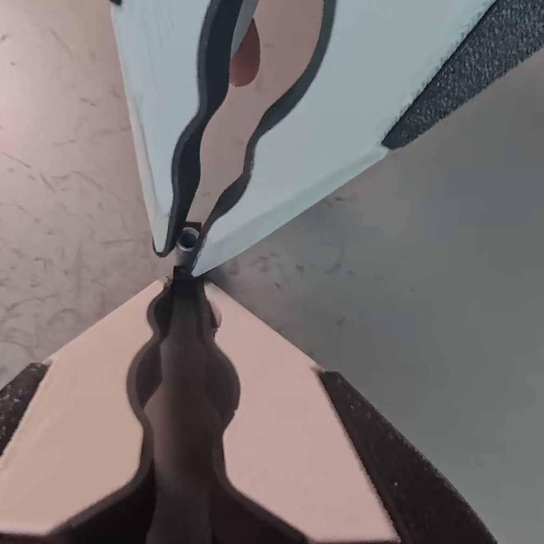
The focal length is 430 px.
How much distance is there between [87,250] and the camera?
14.9 cm

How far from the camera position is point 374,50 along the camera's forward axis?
8.9cm

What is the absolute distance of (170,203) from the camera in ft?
0.374

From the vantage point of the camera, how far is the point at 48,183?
0.508 feet

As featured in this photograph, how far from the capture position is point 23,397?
0.249 feet

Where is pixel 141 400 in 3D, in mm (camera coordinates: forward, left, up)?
(98, 33, -32)

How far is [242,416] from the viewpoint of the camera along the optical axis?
3.20 inches

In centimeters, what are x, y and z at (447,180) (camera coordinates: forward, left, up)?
(18.8, -6.1, 3.2)

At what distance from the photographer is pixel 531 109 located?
0.207 meters

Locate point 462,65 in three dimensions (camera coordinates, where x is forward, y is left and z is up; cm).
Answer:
(8.8, -3.0, 3.4)

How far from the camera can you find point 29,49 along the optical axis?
17.3 centimetres

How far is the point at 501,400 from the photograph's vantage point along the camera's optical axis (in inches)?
6.37
